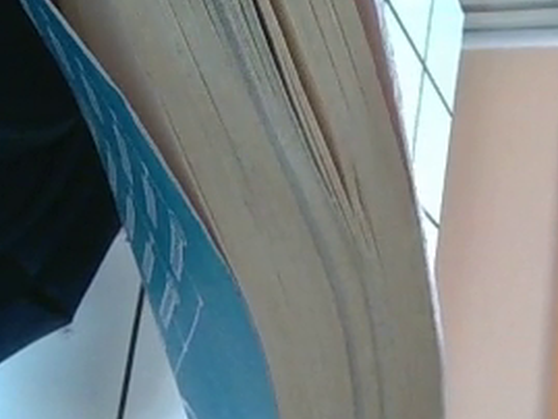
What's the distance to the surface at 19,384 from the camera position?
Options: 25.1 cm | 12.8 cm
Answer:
25.1 cm
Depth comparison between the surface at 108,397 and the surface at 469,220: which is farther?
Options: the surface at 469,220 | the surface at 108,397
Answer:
the surface at 469,220
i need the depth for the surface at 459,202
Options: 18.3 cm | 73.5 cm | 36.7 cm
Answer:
73.5 cm
